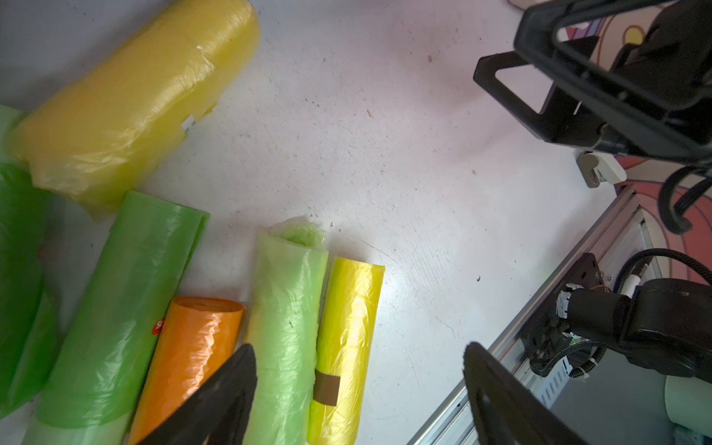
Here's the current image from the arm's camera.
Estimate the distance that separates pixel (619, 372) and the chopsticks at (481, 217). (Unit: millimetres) I'd need a view that shows the chopsticks, and this one doesn't.
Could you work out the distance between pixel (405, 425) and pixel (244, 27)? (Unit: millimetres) roughly 350 millimeters
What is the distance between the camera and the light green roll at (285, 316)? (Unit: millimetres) I'd estimate 161 millimeters.
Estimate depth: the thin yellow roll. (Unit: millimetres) Around 190 millimeters.
